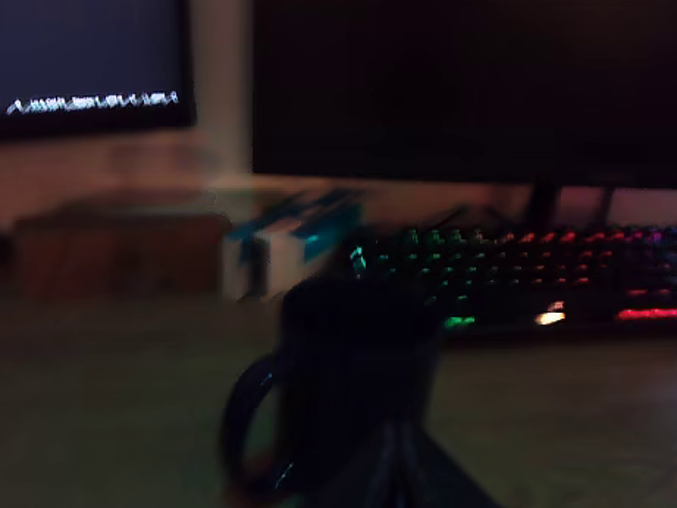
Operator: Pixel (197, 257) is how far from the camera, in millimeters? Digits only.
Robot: 508
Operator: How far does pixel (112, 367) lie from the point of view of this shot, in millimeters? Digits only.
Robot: 427
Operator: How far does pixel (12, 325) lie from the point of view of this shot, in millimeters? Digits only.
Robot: 464
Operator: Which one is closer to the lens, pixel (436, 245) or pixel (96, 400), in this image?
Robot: pixel (96, 400)
